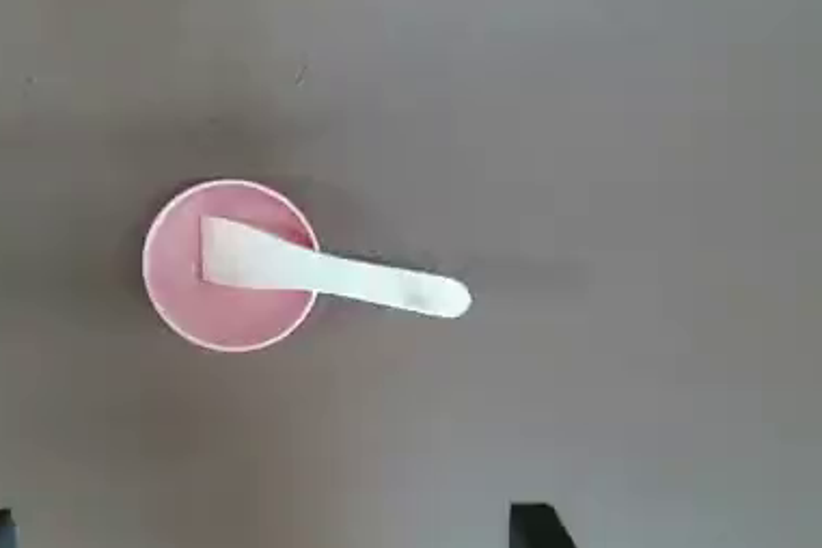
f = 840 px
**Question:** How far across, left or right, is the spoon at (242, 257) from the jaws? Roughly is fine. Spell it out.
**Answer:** left two inches

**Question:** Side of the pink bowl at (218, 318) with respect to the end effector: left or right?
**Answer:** left

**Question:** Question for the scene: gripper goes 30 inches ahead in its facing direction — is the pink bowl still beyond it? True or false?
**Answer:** false

